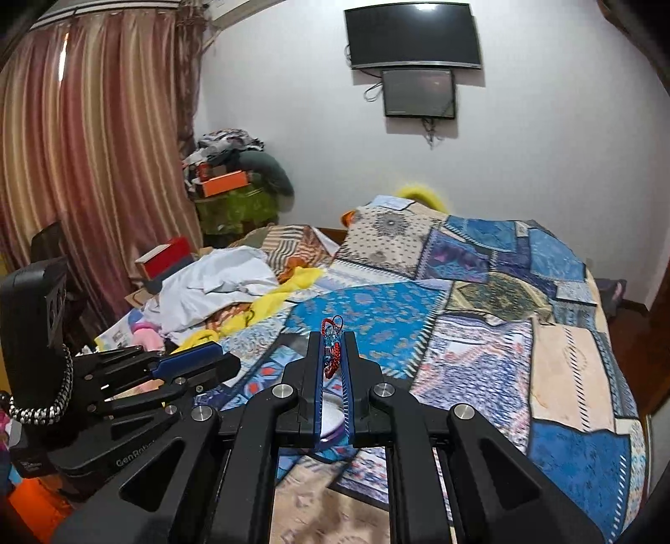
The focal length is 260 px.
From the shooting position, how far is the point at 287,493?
17.3 centimetres

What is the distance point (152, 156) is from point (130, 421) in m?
1.92

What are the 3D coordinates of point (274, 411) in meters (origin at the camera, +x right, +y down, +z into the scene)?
(-0.016, 0.040, 0.069)

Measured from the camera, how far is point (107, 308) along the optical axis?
120.8cm

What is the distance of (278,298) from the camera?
569mm

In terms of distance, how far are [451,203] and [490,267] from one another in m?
0.90

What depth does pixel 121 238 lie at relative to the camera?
4.209ft

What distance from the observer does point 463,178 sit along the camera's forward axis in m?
1.23

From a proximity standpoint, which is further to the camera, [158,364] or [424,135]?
[424,135]

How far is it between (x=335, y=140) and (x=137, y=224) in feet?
4.68

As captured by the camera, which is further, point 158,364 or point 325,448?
point 325,448

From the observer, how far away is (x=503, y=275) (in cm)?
48.0

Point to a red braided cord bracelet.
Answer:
[332,350]

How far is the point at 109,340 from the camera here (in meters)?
0.67

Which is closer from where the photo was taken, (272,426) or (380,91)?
(272,426)

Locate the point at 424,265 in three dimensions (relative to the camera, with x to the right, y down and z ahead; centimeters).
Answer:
(25.6, -3.0, 64.2)

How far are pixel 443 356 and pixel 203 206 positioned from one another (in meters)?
1.73

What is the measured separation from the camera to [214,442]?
0.06m
